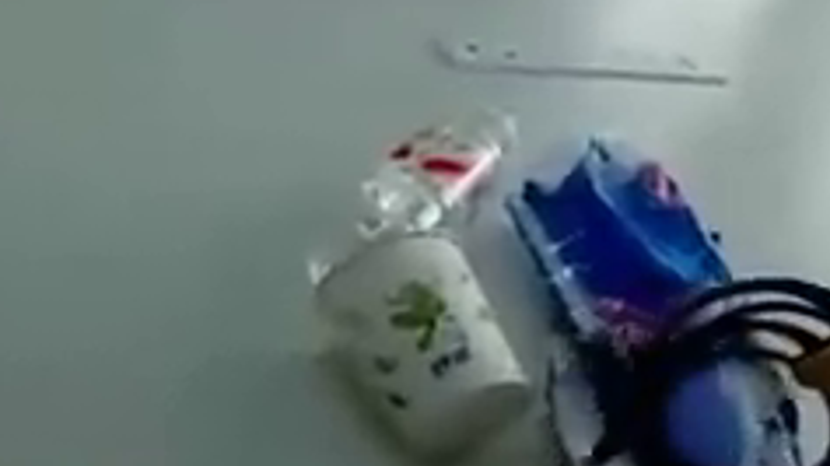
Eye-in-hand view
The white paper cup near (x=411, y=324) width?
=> approx. 0.062 m
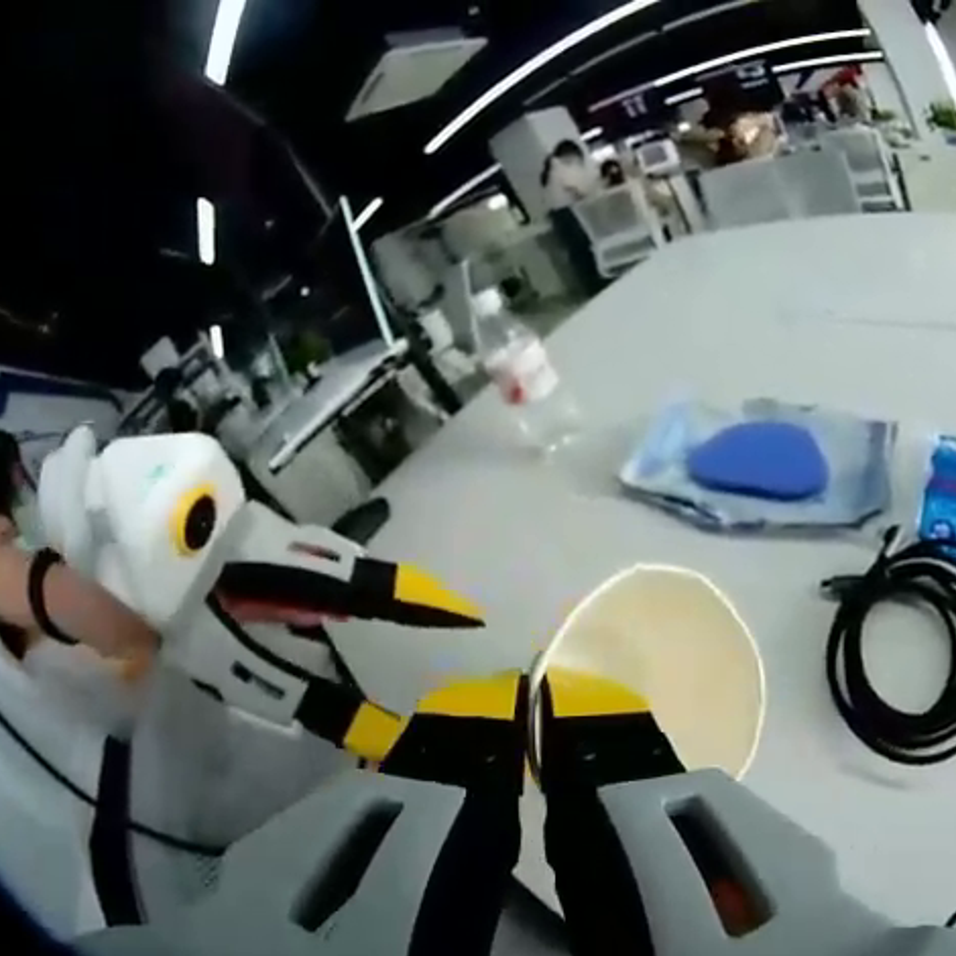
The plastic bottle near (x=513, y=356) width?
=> approx. 0.057 m
